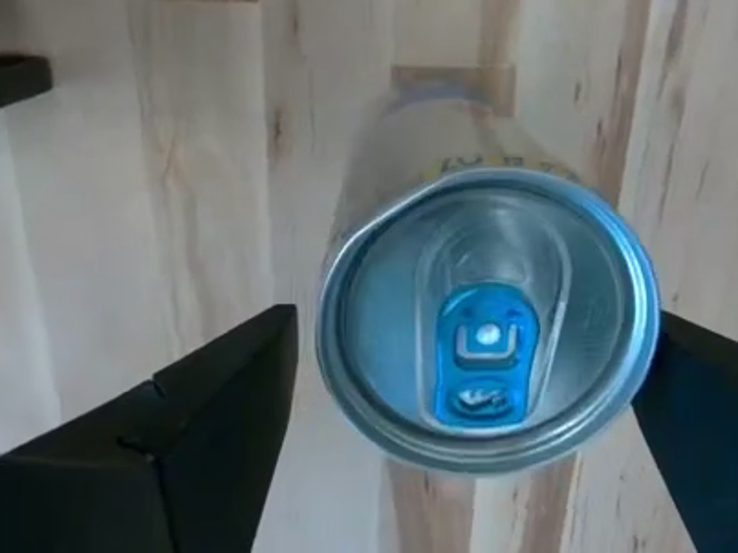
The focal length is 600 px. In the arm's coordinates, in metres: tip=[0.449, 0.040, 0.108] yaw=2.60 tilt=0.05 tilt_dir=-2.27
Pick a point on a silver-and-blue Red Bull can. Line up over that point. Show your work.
Silver-and-blue Red Bull can: pixel (488, 334)
Going straight down, the gripper lands at: (463, 332)
Error right in the image ≈ 0.001 m
Error up in the image ≈ 0.010 m
Image right, in the arm's axes = (cos(yaw), sin(yaw)) = (cos(2.60), sin(2.60)) = (-0.857, 0.516)
Image up, in the arm's axes = (-sin(yaw), cos(yaw)) = (-0.516, -0.857)
Move = error right * image right + error up * image up = 0.001 * (-0.857, 0.516) + 0.010 * (-0.516, -0.857) = (-0.006, -0.008) m
New position = tip + move = (0.449, 0.040) + (-0.006, -0.008) = (0.443, 0.032) m
Length of the move = sqrt((-0.006)^2 + (-0.008)^2) = 0.010 m
Lined up before the move (within 0.02 m)? 0.010 < 0.02, so yes
